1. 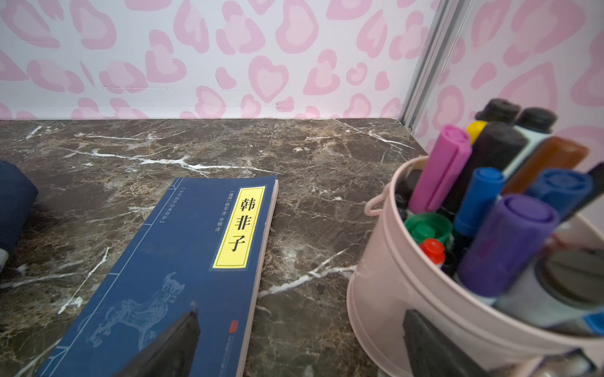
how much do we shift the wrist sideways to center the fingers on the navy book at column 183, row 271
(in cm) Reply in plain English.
Close to 9.8 cm to the left.

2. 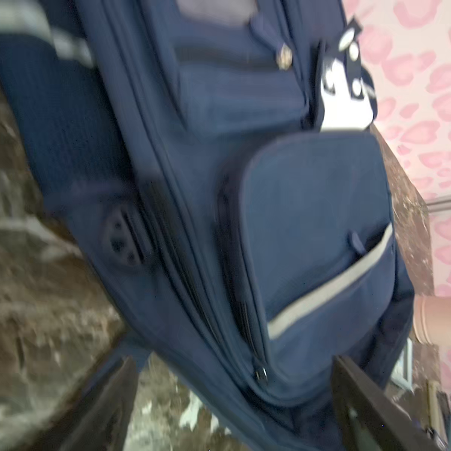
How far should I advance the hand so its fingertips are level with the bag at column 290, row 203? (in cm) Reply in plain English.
Looks like 10.4 cm.

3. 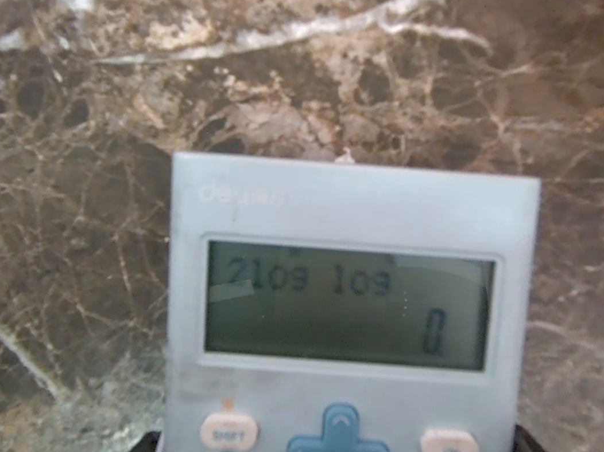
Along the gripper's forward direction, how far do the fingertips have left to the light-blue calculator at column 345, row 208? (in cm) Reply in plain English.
0.5 cm forward.

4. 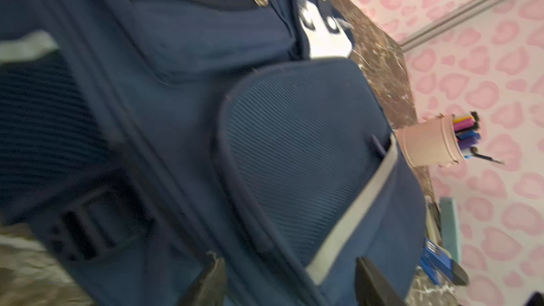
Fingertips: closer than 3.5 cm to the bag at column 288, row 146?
Nope.

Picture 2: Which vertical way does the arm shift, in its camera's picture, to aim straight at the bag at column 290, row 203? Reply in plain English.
Move up in the image.

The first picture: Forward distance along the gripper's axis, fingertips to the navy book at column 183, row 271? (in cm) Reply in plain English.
7.1 cm from the fingertips.

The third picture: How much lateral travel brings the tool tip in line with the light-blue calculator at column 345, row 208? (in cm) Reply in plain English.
0.5 cm to the right, roughly.

